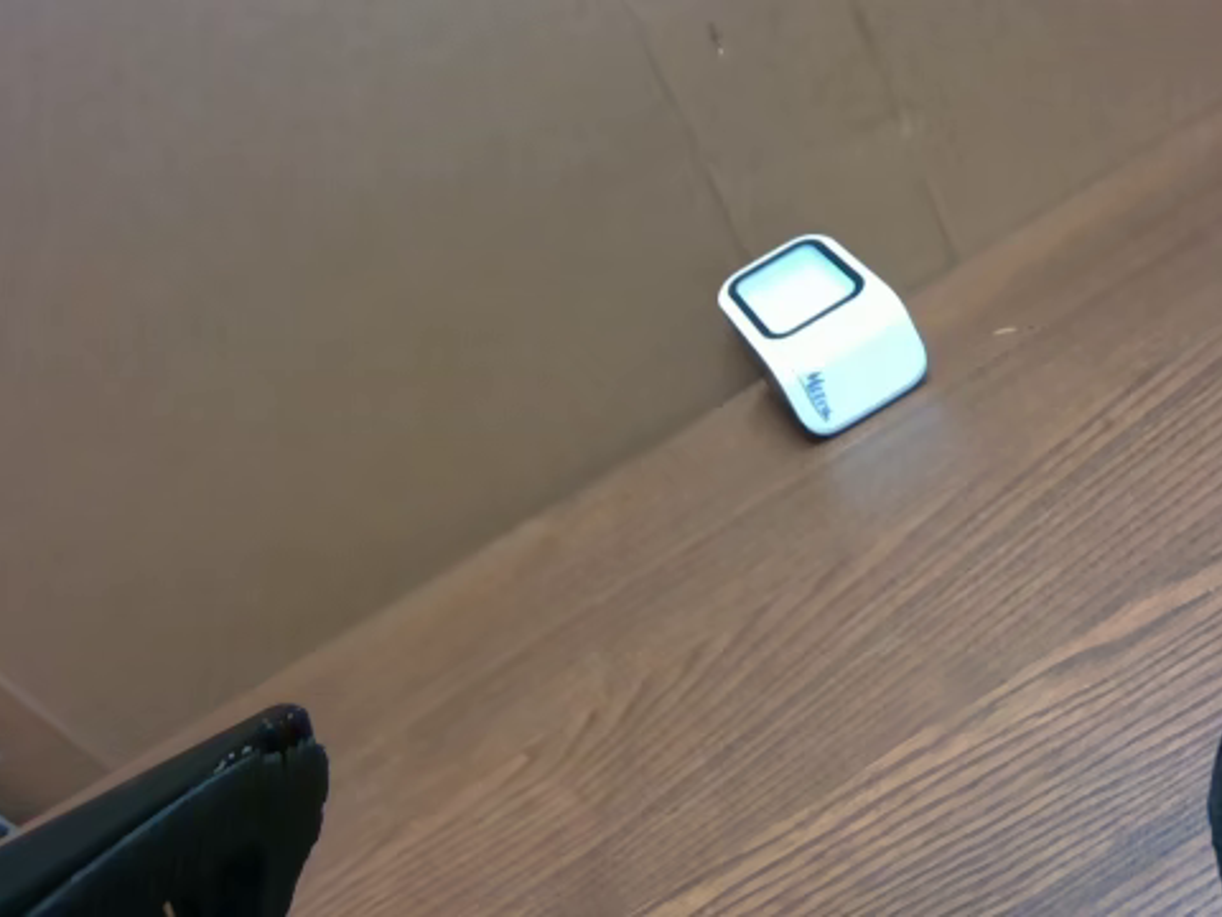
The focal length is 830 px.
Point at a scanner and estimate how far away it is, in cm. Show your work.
Location: (823, 332)
Edges: (766, 368), (890, 287)
Apparent size = √((890 − 766)² + (368 − 287)²) = 148 px
Physical size ≈ 9.0 cm
Depth = focal length × physical size ÷ apparent size = 830 × 9.0 ÷ 148 = 50.5 cm
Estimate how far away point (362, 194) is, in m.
0.543
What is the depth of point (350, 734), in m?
0.501
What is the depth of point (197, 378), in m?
0.566
